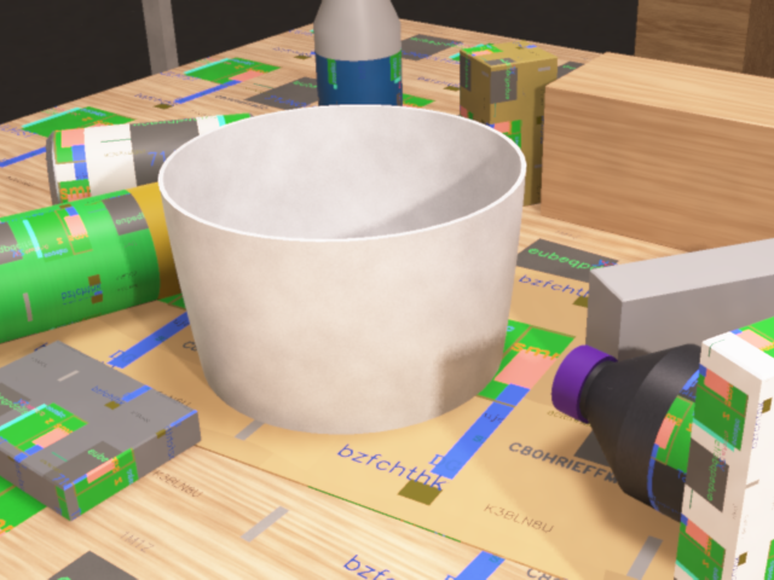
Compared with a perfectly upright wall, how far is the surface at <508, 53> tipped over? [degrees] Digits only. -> 90
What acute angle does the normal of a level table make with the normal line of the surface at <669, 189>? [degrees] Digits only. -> 90
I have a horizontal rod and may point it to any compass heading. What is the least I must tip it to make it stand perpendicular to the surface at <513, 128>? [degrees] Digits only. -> 0
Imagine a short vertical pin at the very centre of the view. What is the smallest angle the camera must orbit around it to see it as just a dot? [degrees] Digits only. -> 62
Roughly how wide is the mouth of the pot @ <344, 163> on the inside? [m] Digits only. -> 0.161
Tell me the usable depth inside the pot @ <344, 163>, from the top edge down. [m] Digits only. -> 0.090
